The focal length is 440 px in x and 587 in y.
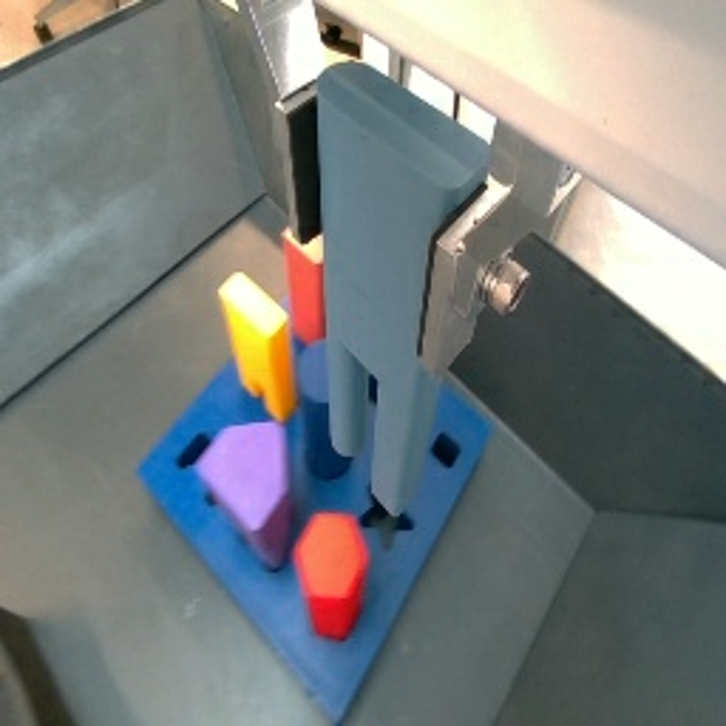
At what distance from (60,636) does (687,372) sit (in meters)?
0.53

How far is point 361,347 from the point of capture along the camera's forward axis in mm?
168

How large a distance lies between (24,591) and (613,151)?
1.611ft

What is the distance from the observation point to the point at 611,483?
41.0cm

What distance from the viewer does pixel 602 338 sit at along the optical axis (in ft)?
1.23

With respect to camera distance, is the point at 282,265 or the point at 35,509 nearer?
the point at 35,509

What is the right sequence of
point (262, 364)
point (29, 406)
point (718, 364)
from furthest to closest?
point (29, 406), point (718, 364), point (262, 364)

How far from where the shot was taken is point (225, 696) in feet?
1.17

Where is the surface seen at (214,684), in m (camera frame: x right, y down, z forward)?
(-0.115, 0.199, 0.360)

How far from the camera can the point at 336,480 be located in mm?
384

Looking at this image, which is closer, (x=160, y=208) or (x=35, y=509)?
(x=35, y=509)

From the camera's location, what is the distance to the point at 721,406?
1.072 ft

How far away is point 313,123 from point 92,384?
43.9 centimetres

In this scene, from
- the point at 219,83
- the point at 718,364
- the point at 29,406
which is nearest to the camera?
the point at 718,364

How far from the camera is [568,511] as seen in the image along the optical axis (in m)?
0.43

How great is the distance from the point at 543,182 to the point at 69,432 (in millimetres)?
495

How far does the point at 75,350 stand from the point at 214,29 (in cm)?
34.4

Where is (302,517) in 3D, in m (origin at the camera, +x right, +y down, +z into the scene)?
(-0.044, 0.097, 0.369)

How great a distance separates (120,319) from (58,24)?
189.8cm

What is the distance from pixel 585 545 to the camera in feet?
1.35

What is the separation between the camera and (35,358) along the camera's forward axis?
46.8 cm

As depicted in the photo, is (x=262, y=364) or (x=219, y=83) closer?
(x=262, y=364)

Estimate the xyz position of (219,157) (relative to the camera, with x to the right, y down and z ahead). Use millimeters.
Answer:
(-175, -200, 571)
